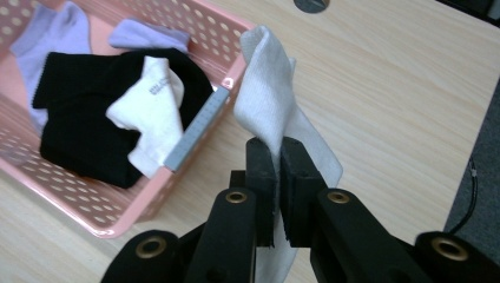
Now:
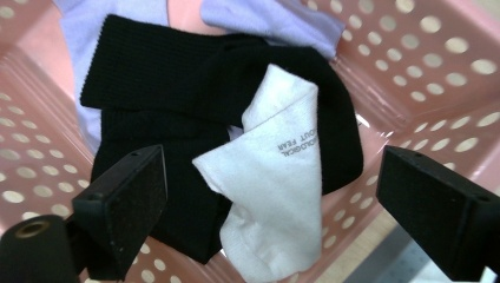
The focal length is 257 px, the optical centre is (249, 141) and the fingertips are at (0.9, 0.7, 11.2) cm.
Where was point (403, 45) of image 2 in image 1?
[213, 35]
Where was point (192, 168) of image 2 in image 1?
[106, 120]
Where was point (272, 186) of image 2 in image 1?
[149, 112]
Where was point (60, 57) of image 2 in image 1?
[16, 84]
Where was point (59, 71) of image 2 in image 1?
[15, 92]
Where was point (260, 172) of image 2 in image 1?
[141, 106]
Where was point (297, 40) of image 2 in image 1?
[165, 46]
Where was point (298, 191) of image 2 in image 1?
[163, 111]
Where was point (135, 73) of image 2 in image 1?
[69, 81]
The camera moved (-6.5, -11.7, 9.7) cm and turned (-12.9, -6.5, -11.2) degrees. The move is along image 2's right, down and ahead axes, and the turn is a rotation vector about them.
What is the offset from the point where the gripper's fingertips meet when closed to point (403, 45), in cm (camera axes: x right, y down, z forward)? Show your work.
In image 1: (213, 35)
Lens distortion: small
With the camera's turn undone = (213, 35) rotated by (12.9, 6.5, 11.2) degrees = (270, -43)
Shift in x = 270 - 403 = -133 px
Pixels from centre = 270 - 249 = 21 px
Depth = (focal length × move right - pixels from centre × move ahead) / shift = (257 × (-6.5) - 21 × 9.7) / (-133) = (-1670.5 - 203.7) / (-133) = -1874.2 / (-133) = 14.1 cm
Right of the camera ≈ 8.6 cm
Down from the camera ≈ -5.3 cm
From the fingertips = (right, down, depth) - fingertips = (8.6, -5.3, 14.1) - (0.9, 0.7, 11.2) = (7.7, -6.0, 2.9) cm
Between the fingers? no
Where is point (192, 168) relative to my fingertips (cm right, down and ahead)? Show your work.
In image 1: (106, 120)
Lens distortion: small
With the camera's turn undone = (106, 120) rotated by (12.9, 6.5, 11.2) degrees = (148, 38)
Shift in y = 38 - 168 = -130 px
Pixels from centre = 38 - 141 = -103 px
Depth = (focal length × move down - pixels from centre × move ahead) / shift = (257 × (-11.7) - (-103) × 9.7) / (-130) = (-3006.9 - (-999.1)) / (-130) = -2007.8 / (-130) = 15.4 cm
Right of the camera = (x - centre x) × depth / focal length = (192 - 249) × 15.4 / 257 = -3.4 cm
Down from the camera = (y - centre y) × depth / focal length = (168 - 141) × 15.4 / 257 = 1.6 cm
From the fingertips = (right, down, depth) - fingertips = (-3.4, 1.6, 15.4) - (0.9, 0.7, 11.2) = (-4.3, 0.9, 4.2) cm
Between the fingers? no
